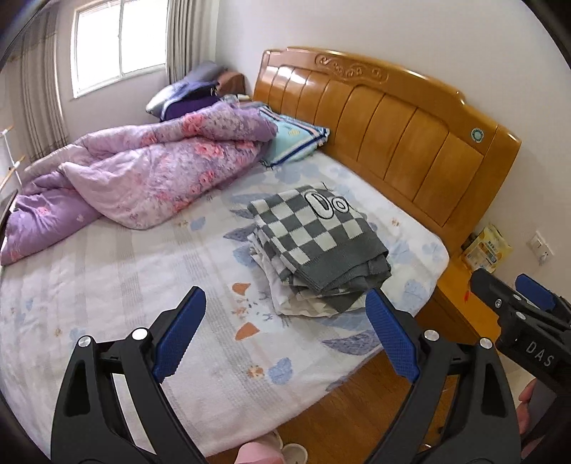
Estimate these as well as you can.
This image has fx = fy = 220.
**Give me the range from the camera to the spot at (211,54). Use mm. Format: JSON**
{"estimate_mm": 2111}

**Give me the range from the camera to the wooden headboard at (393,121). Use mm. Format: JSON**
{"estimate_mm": 770}

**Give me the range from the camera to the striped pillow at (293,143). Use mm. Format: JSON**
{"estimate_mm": 1041}

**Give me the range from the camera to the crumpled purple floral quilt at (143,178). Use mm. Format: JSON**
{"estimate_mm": 699}

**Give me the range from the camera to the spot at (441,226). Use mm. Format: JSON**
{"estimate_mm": 719}

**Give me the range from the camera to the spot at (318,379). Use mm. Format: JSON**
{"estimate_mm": 424}

